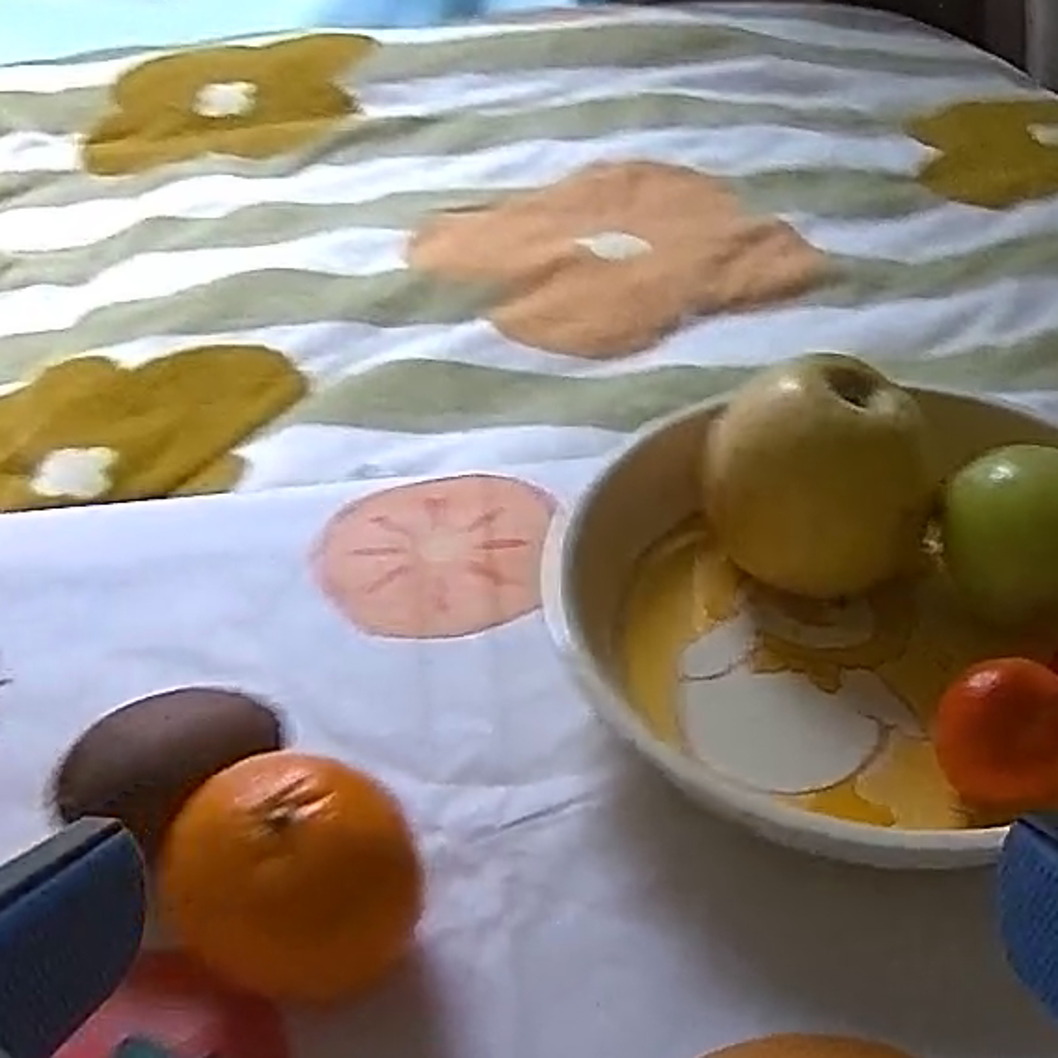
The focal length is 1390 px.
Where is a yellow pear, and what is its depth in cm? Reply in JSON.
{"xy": [818, 464], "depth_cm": 39.0}
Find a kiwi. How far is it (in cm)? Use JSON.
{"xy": [166, 746], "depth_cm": 33.7}
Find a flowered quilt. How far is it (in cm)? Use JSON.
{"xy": [222, 269], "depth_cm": 98.9}
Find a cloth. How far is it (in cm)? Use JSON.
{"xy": [520, 1016], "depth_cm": 31.4}
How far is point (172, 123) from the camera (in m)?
1.208
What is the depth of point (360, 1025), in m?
0.311
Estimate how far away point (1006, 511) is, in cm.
38.1
